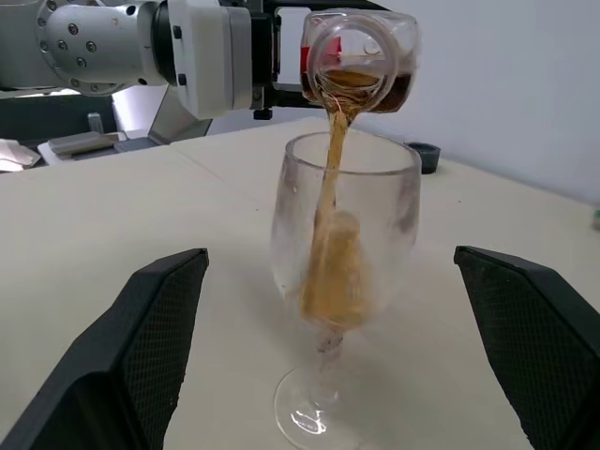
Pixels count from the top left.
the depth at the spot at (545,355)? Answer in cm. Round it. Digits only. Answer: 7
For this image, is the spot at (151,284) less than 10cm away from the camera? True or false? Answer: true
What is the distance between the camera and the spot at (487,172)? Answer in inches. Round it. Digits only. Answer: 26
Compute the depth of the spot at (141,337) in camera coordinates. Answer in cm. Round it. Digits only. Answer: 6
